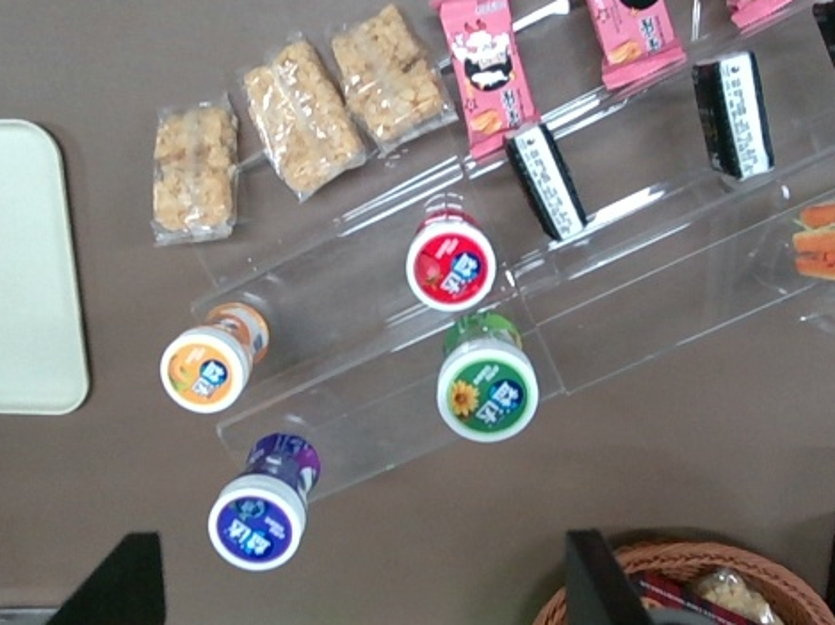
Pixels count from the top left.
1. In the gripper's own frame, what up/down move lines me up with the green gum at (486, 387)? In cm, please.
2.0 cm down
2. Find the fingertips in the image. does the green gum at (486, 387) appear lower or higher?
Higher
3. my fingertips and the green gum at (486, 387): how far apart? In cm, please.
Around 22.1 cm
